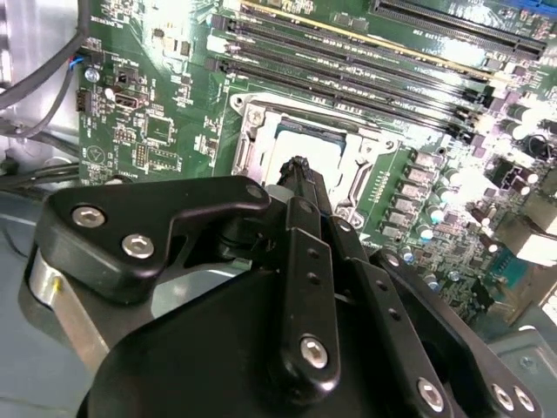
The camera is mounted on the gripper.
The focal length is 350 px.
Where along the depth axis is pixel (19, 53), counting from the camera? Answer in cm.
22 centimetres.
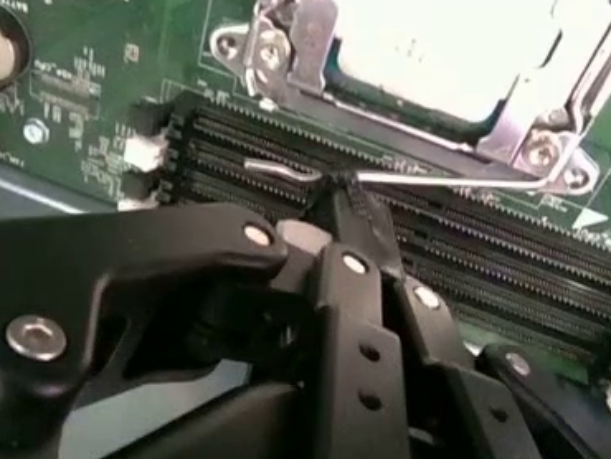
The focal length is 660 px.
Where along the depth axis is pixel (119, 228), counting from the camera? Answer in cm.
10 centimetres.
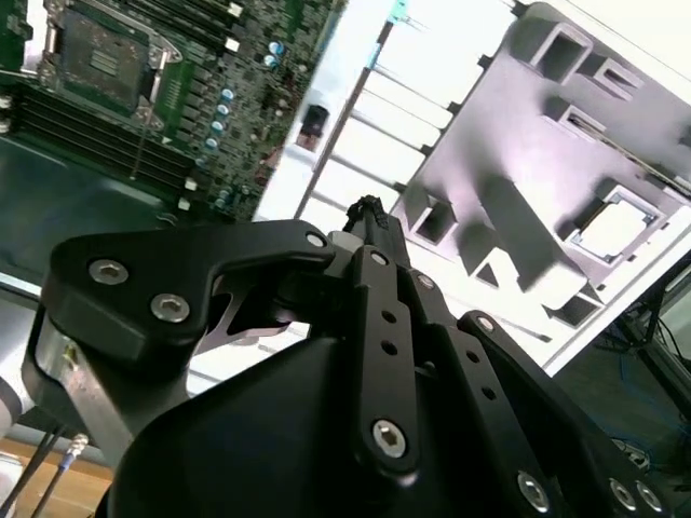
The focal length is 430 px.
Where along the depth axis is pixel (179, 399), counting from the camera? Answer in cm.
7 centimetres.
